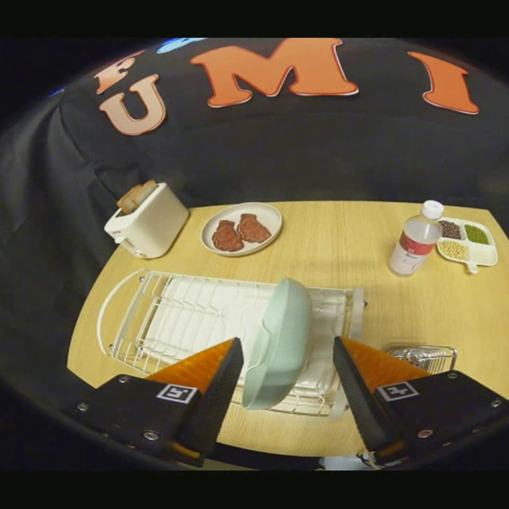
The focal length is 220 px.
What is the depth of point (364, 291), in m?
0.362
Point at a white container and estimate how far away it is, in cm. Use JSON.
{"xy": [143, 230], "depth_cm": 44.4}
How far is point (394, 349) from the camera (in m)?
0.290
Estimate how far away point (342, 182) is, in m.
0.494
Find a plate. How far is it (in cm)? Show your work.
Position in the image: (266, 213)
Edge pixels: (202, 242), (281, 216)
Span in the image = sqrt((281 - 202)**2 + (242 - 216)**2) = 83 px
Actual span ~ 19.1 cm
Distance from the camera = focal length * actual span / span in the image = 220 * 19.1 / 83 = 50.6 cm
